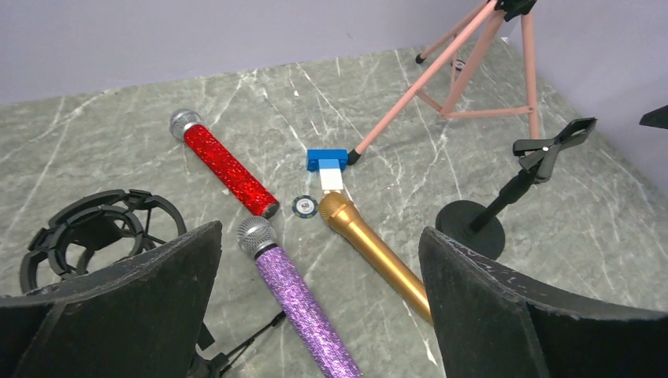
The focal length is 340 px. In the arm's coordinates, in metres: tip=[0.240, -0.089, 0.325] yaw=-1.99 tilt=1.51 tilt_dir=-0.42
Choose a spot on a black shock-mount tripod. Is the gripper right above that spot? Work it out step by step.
Black shock-mount tripod: pixel (98, 231)
Spot straight below the gripper: (288, 358)
Gap right in the image ≈ -0.143 m
Gap up in the image ≈ 0.037 m
Image right, in the arm's axes = (cos(yaw), sin(yaw)) = (cos(-1.99), sin(-1.99)) = (-0.407, -0.913)
Image up, in the arm's axes = (-sin(yaw), cos(yaw)) = (0.913, -0.407)
Move = gap right × image right + gap up × image up = -0.143 × (-0.407, -0.913) + 0.037 × (0.913, -0.407) = (0.092, 0.115) m
Goal = tip + move = (0.240, -0.089) + (0.092, 0.115) = (0.332, 0.026) m
Distance to move = √(0.092² + 0.115²) = 0.147 m
Lined up (within 0.02 m)? 0.147 ≥ 0.02, so no
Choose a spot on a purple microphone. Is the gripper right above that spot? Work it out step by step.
Purple microphone: pixel (303, 308)
Spot straight below the gripper: (288, 358)
Gap right in the image ≈ 0.012 m
Gap up in the image ≈ 0.049 m
Image right, in the arm's axes = (cos(yaw), sin(yaw)) = (cos(-1.99), sin(-1.99)) = (-0.407, -0.913)
Image up, in the arm's axes = (-sin(yaw), cos(yaw)) = (0.913, -0.407)
Move = gap right × image right + gap up × image up = 0.012 × (-0.407, -0.913) + 0.049 × (0.913, -0.407) = (0.040, -0.031) m
Goal = tip + move = (0.240, -0.089) + (0.040, -0.031) = (0.280, -0.120) m
Distance to move = √(0.040² + (-0.031)²) = 0.051 m
Lined up (within 0.02 m)? 0.051 ≥ 0.02, so no
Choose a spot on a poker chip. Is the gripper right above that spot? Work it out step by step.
Poker chip: pixel (306, 206)
Spot straight below the gripper: (288, 358)
Gap right in the image ≈ 0.008 m
Gap up in the image ≈ 0.210 m
Image right, in the arm's axes = (cos(yaw), sin(yaw)) = (cos(-1.99), sin(-1.99)) = (-0.407, -0.913)
Image up, in the arm's axes = (-sin(yaw), cos(yaw)) = (0.913, -0.407)
Move = gap right × image right + gap up × image up = 0.008 × (-0.407, -0.913) + 0.210 × (0.913, -0.407) = (0.188, -0.093) m
Goal = tip + move = (0.240, -0.089) + (0.188, -0.093) = (0.428, -0.182) m
Distance to move = √(0.188² + (-0.093)²) = 0.210 m
Lined up (within 0.02 m)? 0.210 ≥ 0.02, so no
